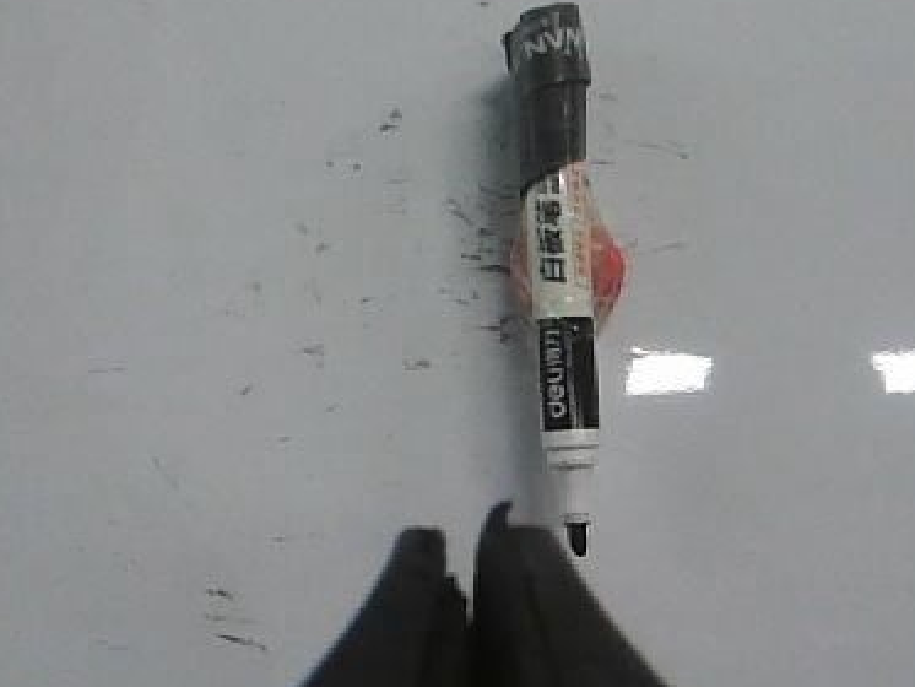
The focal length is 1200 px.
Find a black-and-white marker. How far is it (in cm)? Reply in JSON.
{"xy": [560, 298], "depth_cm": 29.8}
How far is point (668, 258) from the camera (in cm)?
32.6
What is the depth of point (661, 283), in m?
0.33
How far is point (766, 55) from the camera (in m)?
0.33
